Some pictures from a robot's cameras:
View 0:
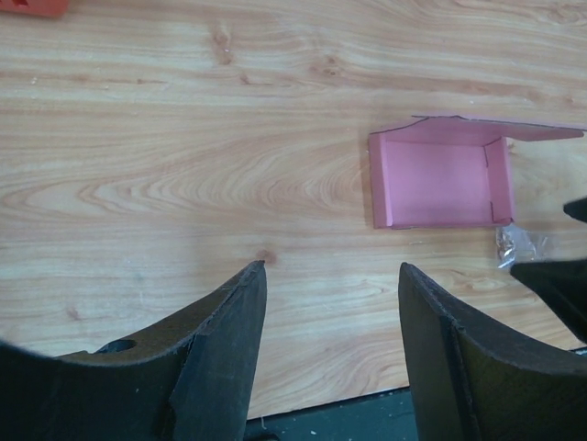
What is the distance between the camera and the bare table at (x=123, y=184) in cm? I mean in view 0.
29.0 cm
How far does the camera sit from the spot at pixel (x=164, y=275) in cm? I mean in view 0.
28.8 cm
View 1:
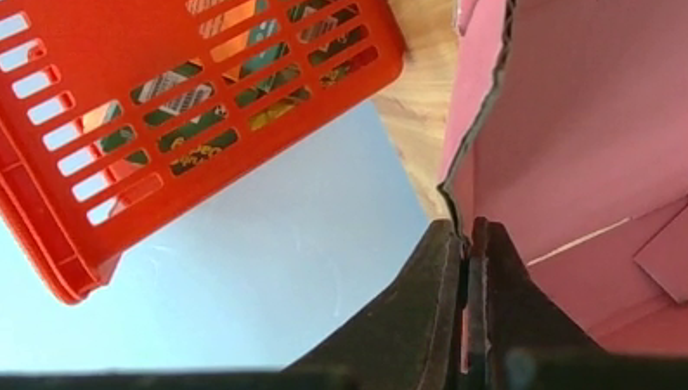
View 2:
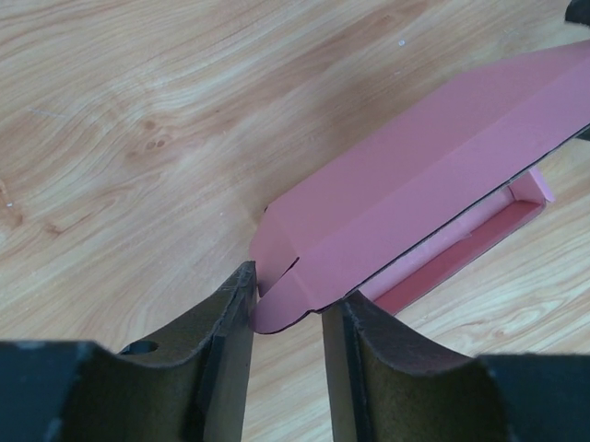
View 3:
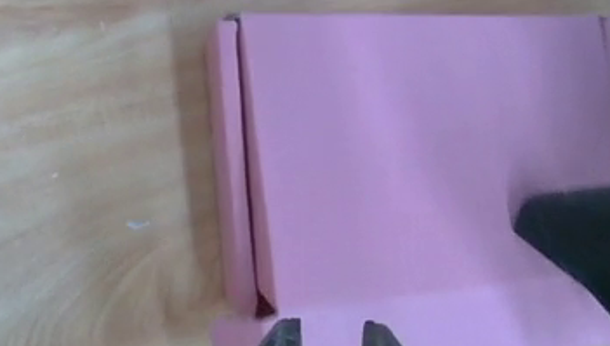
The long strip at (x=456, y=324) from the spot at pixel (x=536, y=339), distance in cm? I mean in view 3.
2.6 cm
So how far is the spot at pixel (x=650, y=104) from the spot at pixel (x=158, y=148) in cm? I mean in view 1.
33.4 cm
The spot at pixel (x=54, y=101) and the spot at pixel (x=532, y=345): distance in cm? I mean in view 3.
15.2 cm
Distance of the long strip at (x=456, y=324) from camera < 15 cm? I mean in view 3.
no
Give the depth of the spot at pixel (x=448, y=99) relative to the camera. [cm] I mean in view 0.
36.4 cm
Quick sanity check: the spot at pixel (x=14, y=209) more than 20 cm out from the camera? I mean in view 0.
yes
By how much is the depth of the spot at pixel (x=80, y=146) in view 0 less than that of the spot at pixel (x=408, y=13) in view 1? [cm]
14.5 cm
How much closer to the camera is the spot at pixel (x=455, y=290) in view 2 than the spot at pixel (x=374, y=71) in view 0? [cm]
11.7 cm
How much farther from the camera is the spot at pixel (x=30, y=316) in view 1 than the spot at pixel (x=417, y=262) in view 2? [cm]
51.1 cm
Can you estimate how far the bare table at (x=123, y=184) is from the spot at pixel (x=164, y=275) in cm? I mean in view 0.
7.0 cm
